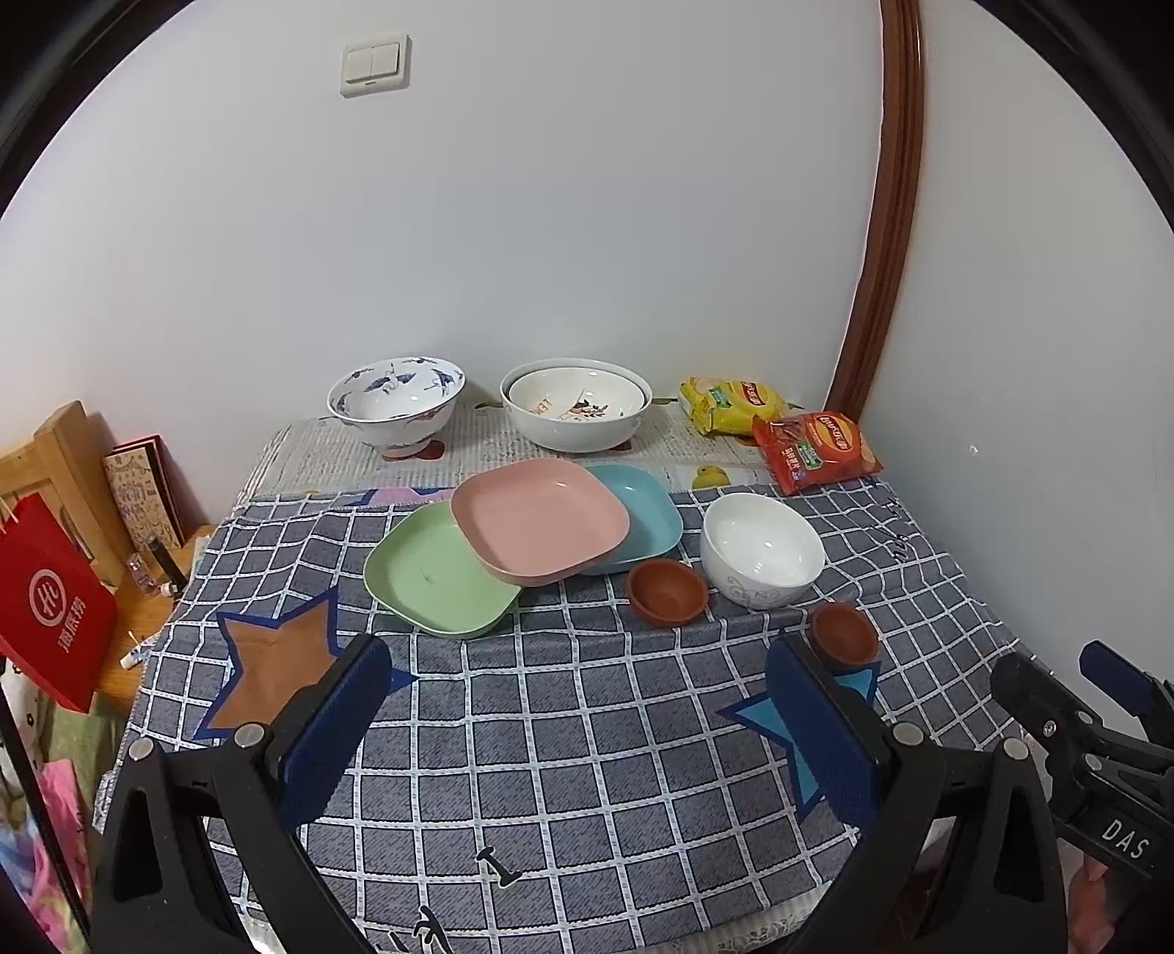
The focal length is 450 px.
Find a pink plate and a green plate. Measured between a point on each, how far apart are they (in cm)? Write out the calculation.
Pink plate: at (536, 521), depth ≈ 41.9 cm
Green plate: at (422, 571), depth ≈ 40.3 cm
Difference in the image plane ≈ 11.7 cm
Depth difference = 41.9 − 40.3 = 1.6 cm
Distance = √(difference in the image plane² + depth difference²) = √(11.7² + 1.6²) = 11.8 cm
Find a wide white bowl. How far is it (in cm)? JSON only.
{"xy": [397, 402], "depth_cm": 59.2}
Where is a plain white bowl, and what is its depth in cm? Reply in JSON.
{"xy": [764, 555], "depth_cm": 42.4}
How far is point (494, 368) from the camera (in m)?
0.64
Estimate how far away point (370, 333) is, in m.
0.56
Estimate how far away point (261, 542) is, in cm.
39.9
